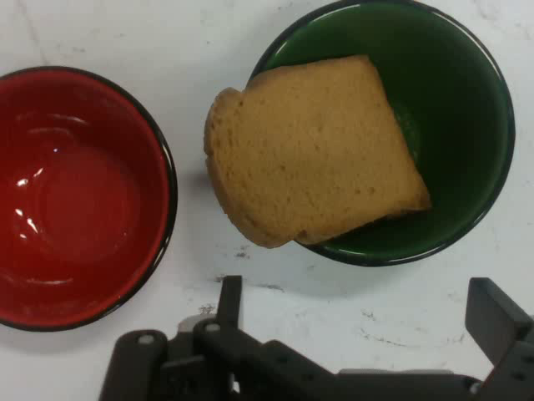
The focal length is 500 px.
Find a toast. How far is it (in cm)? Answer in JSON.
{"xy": [309, 154], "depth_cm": 27.0}
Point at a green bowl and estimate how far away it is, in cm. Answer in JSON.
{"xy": [455, 117], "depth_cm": 31.2}
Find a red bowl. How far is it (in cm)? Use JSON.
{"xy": [75, 196], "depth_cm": 34.9}
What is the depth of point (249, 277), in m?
0.348
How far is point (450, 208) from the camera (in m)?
0.301
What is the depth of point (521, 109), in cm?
34.1
